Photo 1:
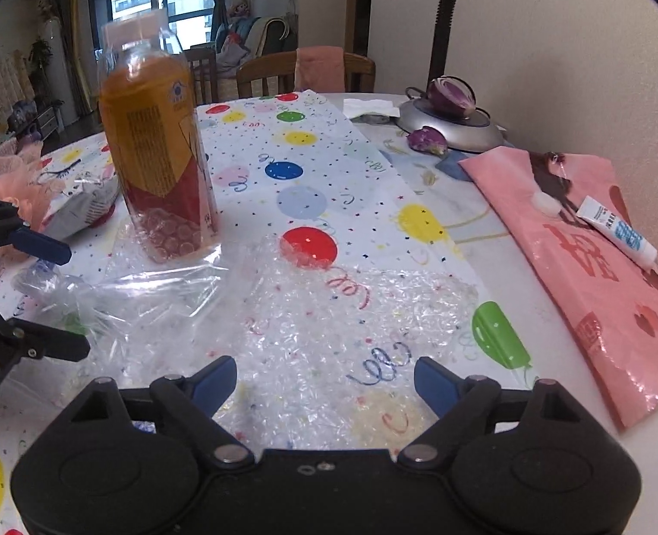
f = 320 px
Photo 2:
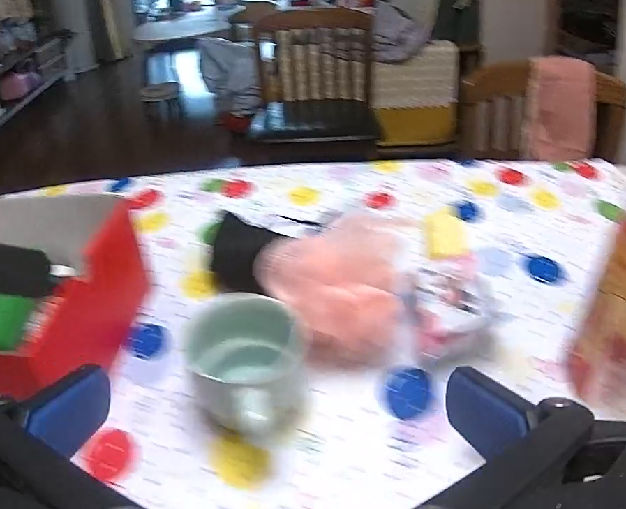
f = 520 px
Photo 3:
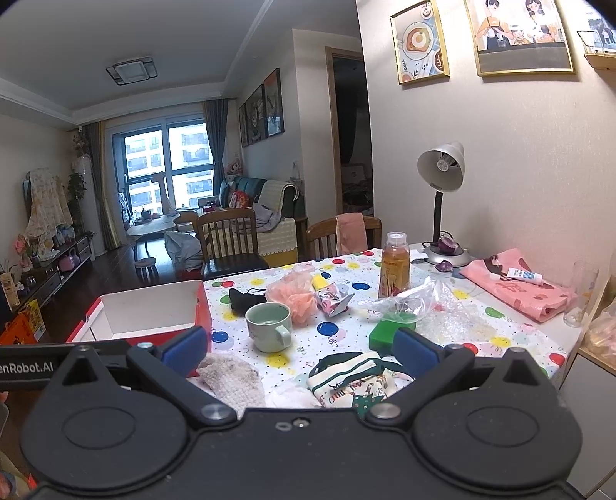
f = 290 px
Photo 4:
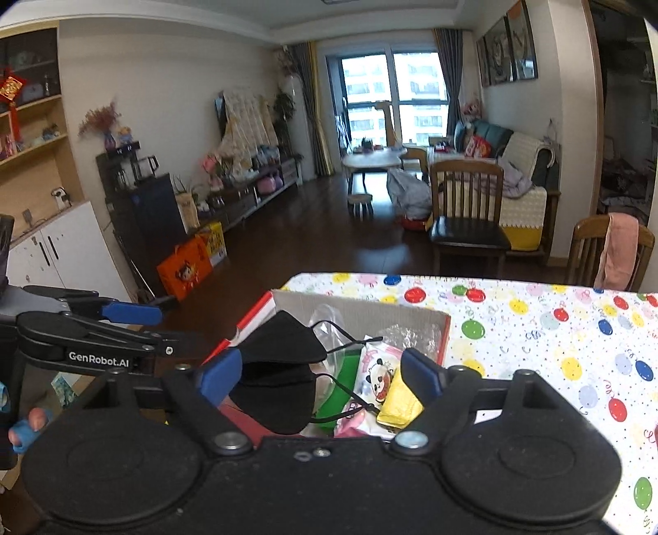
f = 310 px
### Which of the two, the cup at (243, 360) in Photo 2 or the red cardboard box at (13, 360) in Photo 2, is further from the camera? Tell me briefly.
The cup is deeper.

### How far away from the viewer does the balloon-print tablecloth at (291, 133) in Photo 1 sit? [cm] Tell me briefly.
Close to 39.5 centimeters.

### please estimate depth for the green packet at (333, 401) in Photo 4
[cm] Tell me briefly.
Around 28.4 centimeters.

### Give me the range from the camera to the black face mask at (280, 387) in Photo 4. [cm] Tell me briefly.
30.0 centimeters.

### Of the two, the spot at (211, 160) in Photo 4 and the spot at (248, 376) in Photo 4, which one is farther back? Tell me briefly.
The farther one is the spot at (211, 160) in Photo 4.

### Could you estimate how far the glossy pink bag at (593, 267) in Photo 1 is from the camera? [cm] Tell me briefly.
Roughly 21.3 centimeters.

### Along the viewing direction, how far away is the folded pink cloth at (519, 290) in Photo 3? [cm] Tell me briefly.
Estimated at 60.2 centimeters.

